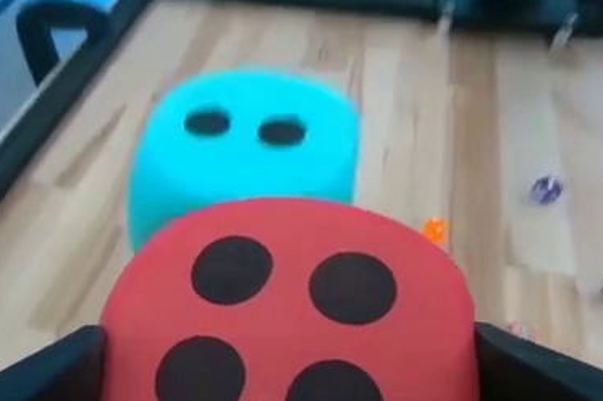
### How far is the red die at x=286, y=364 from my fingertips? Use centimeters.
1.5 centimetres

